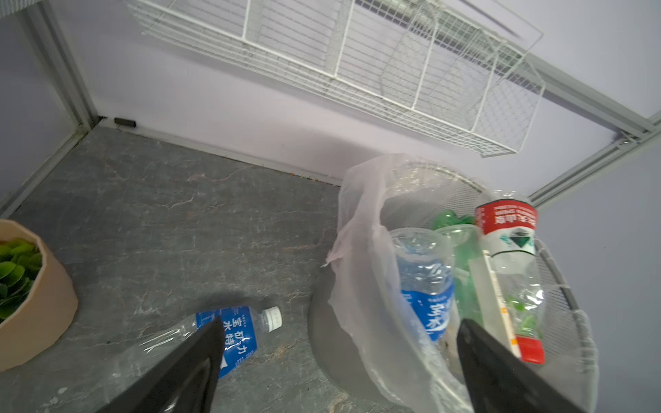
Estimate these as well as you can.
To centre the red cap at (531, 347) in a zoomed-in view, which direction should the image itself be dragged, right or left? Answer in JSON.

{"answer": "left"}

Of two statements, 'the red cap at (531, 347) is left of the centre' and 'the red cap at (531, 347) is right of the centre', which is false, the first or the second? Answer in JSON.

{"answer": "the first"}

